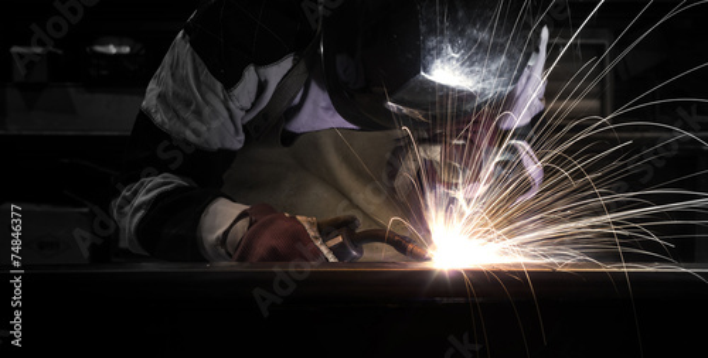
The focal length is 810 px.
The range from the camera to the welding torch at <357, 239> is 108.1 cm.
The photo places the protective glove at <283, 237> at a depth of 107.6 cm.
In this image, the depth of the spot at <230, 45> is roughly 127.8 cm.
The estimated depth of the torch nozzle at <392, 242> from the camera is 109.3 cm.
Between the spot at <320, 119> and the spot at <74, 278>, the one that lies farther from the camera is the spot at <320, 119>.
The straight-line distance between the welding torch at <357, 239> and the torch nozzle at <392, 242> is 4.9 cm.
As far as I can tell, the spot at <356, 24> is 121.8 cm from the camera.
